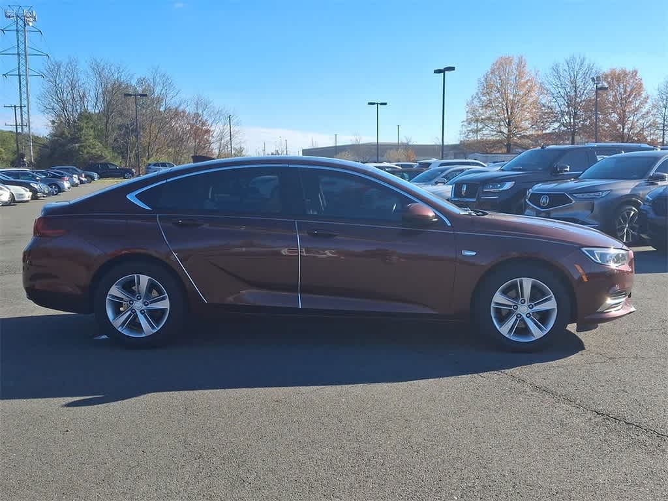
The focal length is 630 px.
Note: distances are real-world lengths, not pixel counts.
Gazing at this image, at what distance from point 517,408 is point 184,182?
332 centimetres

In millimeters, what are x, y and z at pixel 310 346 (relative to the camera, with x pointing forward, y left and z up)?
(5477, 208, -842)

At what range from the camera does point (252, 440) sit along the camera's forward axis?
3656 millimetres

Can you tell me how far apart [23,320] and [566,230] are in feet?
17.7

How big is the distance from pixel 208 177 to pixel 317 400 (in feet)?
7.58

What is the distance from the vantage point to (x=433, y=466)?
3332 millimetres

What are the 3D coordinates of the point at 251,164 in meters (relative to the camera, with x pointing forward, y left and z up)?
(5.53, 0.73, 0.76)

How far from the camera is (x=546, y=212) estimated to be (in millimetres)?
11258

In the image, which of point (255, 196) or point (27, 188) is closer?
point (255, 196)

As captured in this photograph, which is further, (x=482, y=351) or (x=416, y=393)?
(x=482, y=351)

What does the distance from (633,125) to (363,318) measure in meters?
63.8

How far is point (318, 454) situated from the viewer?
348cm

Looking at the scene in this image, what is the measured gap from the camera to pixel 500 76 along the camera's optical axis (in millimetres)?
64688

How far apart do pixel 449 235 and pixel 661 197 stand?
6460 mm

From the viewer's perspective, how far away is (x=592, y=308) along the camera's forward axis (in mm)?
5273

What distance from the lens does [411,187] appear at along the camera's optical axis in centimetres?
549

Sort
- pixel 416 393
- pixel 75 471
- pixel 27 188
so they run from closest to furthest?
pixel 75 471 < pixel 416 393 < pixel 27 188

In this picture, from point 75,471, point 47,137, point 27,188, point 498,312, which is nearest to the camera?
point 75,471

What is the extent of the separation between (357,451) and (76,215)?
3416mm

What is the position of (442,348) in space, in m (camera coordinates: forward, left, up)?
(5.42, -0.94, -0.85)

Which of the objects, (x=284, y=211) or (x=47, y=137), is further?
(x=47, y=137)

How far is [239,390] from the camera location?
444 cm

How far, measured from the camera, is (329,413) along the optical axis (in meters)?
4.04
